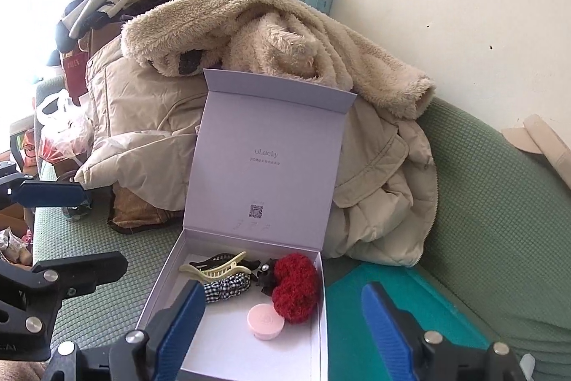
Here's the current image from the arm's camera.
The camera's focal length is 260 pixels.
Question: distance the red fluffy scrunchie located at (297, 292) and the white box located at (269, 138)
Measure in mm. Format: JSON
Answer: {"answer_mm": 229}

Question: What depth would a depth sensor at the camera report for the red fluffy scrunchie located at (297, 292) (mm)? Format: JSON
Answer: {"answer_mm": 329}

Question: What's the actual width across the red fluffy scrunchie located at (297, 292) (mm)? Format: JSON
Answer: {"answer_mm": 60}

